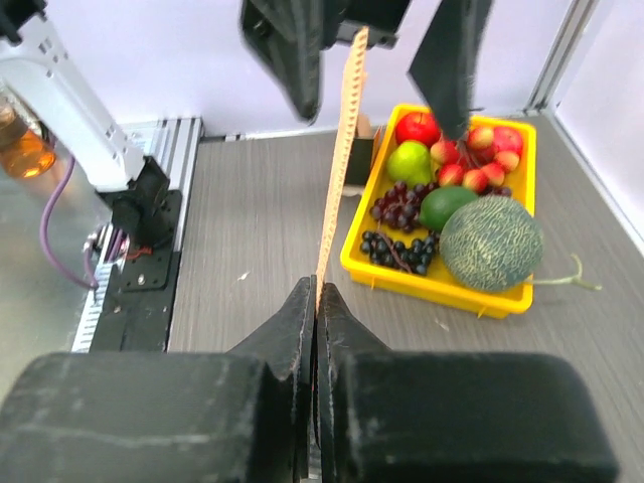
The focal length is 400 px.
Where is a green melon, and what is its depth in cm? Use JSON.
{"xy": [490, 240], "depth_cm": 44.1}
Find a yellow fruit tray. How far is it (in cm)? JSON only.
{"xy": [437, 287], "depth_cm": 49.9}
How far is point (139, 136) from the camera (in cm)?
79.4
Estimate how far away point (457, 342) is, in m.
0.518
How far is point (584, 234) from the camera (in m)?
0.614
